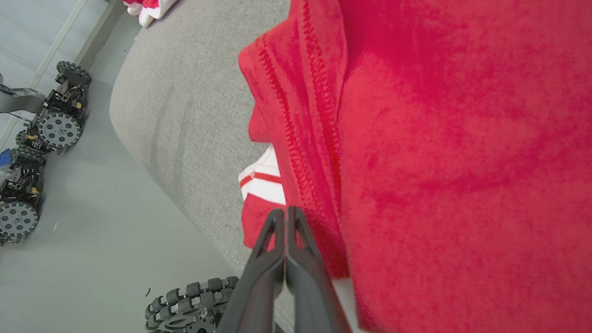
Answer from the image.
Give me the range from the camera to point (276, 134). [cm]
11.7
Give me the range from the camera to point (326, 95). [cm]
10.6
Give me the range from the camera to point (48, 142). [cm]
151.4
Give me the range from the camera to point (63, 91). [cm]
163.1
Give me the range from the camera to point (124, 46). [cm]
171.9
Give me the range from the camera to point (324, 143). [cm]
10.5
